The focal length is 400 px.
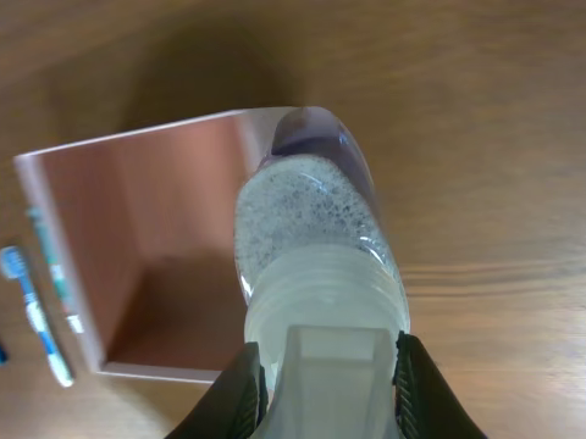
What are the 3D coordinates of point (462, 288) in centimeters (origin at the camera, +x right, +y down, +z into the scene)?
(13.4, 5.5, 30.8)

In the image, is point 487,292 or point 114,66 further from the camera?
point 114,66

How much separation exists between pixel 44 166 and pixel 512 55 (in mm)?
346

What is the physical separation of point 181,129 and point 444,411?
1.095ft

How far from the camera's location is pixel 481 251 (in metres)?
0.295

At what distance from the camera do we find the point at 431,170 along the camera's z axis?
291mm

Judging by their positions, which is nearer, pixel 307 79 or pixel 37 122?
pixel 307 79

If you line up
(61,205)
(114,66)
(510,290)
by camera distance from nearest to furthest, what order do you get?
(510,290) → (61,205) → (114,66)

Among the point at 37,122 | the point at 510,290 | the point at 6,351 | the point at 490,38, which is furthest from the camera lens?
the point at 6,351

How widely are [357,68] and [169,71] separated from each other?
163mm

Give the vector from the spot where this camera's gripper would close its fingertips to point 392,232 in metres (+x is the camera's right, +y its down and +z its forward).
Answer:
(0.076, -0.024, 0.220)

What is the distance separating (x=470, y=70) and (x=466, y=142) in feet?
0.159

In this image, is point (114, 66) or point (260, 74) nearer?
point (260, 74)

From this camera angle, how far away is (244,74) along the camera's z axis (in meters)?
0.319

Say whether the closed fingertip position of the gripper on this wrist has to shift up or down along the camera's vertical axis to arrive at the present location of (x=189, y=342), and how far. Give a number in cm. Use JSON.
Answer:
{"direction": "down", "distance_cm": 7.8}

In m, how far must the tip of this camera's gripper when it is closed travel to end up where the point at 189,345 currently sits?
0.293

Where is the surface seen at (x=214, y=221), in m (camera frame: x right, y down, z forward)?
(-0.072, 0.002, 0.368)

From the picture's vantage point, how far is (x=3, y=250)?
1.534ft

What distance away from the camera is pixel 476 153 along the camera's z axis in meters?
0.277

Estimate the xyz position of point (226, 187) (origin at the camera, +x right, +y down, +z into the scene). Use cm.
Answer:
(-5.9, -2.9, 35.4)

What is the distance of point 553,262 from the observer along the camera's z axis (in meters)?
0.280

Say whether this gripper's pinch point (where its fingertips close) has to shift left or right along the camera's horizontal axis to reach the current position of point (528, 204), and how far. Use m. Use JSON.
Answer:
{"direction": "right", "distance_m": 0.164}

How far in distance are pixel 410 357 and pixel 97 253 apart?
33.4 cm

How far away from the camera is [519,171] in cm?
27.1

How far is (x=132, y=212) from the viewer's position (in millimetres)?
394

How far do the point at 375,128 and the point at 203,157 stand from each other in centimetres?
15.3

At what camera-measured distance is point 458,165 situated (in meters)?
0.283
